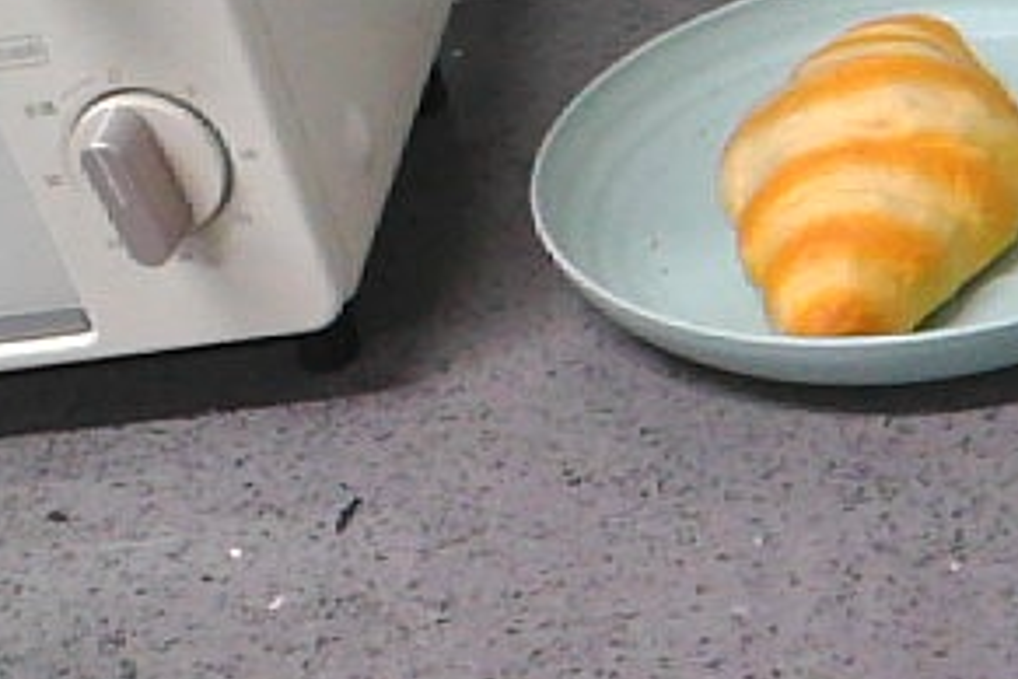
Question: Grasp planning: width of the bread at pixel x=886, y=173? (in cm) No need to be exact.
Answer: 8

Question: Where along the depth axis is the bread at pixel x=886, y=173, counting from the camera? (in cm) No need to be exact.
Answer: 40

